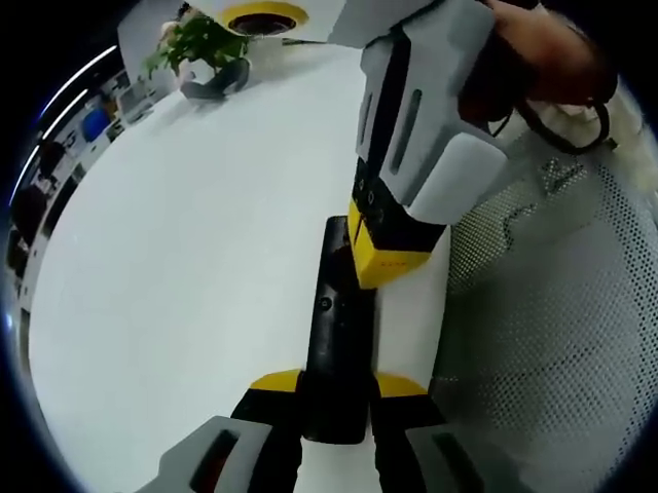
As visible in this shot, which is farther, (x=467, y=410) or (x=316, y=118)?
(x=316, y=118)

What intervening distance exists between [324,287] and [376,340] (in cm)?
5.0

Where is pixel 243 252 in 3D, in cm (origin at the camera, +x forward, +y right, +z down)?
(16.4, -7.8, -0.8)

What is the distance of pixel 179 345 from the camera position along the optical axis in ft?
0.421

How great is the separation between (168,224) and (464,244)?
0.290 metres

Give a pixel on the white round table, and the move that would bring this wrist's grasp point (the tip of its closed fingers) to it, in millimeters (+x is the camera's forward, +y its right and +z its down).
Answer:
[185,257], offset (38, -137, -55)

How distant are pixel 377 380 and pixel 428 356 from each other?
0.180 ft

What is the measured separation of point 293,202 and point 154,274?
155 millimetres

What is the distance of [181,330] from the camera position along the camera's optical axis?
134 mm

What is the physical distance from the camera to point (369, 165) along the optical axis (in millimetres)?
88

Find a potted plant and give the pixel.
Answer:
[200,51]

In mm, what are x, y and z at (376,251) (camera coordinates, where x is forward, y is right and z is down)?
(81, 14, -4)

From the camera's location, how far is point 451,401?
0.364 feet

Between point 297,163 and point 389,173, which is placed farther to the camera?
point 297,163

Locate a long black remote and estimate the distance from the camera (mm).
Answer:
(333,329), 128 mm

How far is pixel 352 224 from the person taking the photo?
0.377 ft

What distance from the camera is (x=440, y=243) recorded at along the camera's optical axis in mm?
167

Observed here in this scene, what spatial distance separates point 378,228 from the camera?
7.5 centimetres

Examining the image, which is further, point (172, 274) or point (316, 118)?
point (316, 118)

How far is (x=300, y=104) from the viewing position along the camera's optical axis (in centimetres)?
28.3
